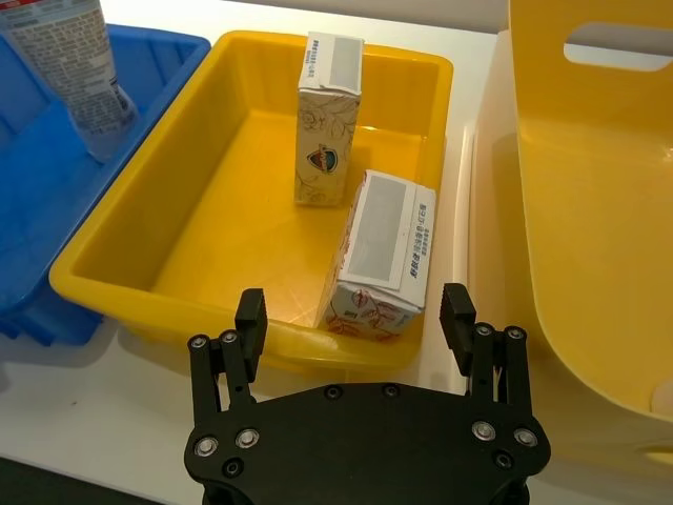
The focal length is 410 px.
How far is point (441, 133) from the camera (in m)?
0.249
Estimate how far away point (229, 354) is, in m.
0.146
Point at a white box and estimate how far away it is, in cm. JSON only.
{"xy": [330, 78], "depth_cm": 22.1}
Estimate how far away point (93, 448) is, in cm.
21.7
